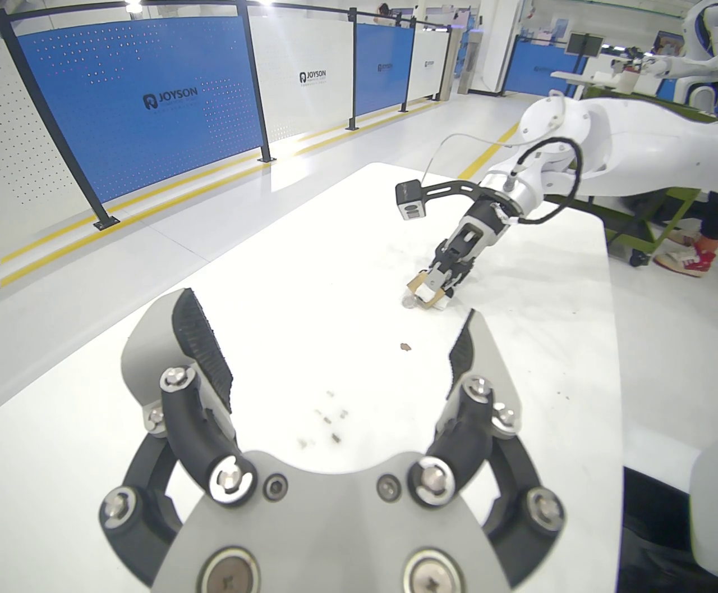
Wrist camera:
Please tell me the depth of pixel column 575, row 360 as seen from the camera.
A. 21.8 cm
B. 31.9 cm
B
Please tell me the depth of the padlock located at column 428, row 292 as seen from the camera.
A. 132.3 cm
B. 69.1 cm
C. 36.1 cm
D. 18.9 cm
C
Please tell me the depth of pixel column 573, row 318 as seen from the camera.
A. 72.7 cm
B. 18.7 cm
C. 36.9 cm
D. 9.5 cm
C
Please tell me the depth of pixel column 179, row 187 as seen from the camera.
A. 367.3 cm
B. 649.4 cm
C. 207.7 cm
C
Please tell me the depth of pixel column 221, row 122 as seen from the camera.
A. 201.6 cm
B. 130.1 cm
A
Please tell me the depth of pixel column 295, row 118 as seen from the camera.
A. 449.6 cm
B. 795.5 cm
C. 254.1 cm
C
